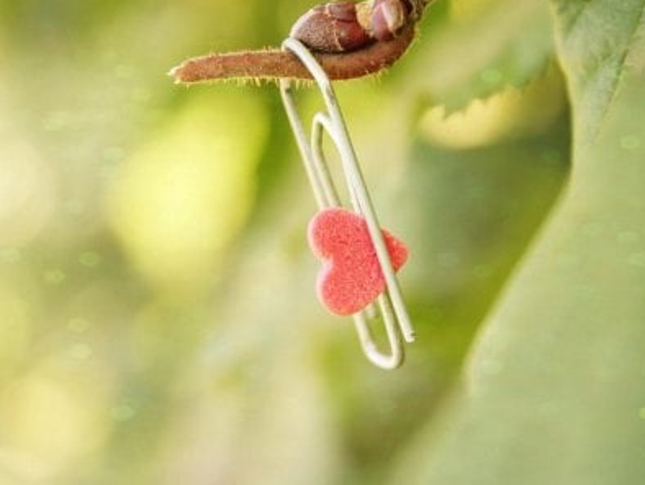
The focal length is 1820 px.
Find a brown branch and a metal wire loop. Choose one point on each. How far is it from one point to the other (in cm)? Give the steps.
Brown branch: at (292, 63), depth ~ 16.0 cm
Metal wire loop: at (359, 205), depth ~ 16.8 cm
Gap in the image plane ~ 1.4 cm
Depth gap = 16.8 - 16.0 = 0.8 cm
Total distance = sqrt(gap in the image plane**2 + depth gap**2) = sqrt(1.4**2 + 0.8**2) = 1.6 cm
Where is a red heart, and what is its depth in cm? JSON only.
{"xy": [349, 261], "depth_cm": 16.6}
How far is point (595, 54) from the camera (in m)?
0.167
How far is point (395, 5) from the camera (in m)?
0.158
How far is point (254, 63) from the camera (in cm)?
15.7
